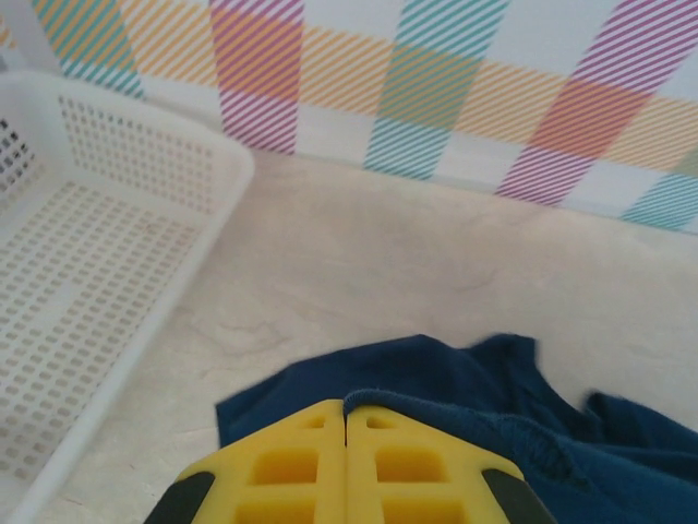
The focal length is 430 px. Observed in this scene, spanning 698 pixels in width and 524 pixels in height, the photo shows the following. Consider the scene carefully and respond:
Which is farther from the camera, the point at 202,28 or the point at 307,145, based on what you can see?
the point at 307,145

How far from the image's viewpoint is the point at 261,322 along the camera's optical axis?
41.3 cm

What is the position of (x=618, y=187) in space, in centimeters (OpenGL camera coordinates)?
(33.9, 9.4, -52.2)

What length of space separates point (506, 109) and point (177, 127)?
0.332m

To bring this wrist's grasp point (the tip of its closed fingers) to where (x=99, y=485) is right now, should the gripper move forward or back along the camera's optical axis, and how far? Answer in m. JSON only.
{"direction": "forward", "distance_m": 0.234}

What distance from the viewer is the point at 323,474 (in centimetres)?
6.3

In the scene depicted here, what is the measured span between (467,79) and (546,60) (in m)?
0.073

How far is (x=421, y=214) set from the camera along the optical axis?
1.679 feet

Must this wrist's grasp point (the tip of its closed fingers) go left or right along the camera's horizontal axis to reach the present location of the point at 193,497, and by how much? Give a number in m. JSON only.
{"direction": "left", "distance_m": 0.021}

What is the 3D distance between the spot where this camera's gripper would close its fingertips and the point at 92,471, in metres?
0.333

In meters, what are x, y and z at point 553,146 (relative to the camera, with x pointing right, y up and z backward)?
(0.239, 0.132, -0.483)

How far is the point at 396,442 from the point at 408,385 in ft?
1.104

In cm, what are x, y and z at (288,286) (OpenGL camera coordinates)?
(-5.5, -2.4, -43.8)

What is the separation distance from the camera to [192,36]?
16.43 inches

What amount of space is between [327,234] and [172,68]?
24.0 centimetres

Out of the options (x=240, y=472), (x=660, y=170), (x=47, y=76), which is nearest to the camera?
(x=240, y=472)

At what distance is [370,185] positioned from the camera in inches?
20.66

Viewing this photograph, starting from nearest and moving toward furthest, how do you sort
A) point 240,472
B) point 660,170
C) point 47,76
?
point 240,472
point 47,76
point 660,170

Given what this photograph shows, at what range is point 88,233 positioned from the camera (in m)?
0.430

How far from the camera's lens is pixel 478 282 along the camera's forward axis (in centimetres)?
47.3

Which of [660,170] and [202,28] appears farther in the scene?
[660,170]

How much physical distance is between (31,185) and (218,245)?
0.669 feet

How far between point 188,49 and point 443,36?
25.2 centimetres

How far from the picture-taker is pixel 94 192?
1.498 feet

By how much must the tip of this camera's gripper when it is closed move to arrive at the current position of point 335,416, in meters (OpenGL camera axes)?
(-0.002, 0.006, 0.011)

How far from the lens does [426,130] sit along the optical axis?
48.4cm

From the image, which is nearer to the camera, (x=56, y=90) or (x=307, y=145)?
(x=56, y=90)
